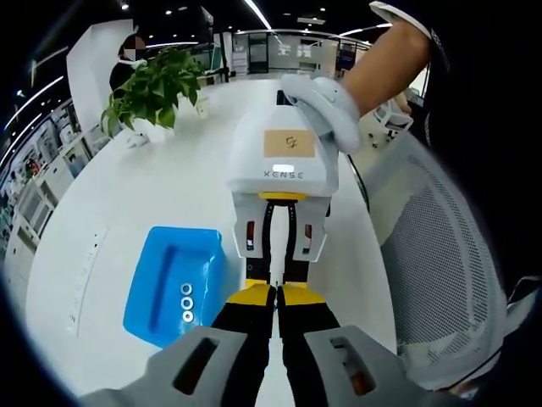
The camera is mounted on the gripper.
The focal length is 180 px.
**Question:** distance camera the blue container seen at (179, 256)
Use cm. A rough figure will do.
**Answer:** 25 cm

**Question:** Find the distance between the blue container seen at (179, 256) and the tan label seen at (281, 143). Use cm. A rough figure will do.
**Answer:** 25 cm

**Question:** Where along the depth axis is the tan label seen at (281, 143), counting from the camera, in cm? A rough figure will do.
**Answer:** 9 cm

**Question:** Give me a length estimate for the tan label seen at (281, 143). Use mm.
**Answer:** 25 mm

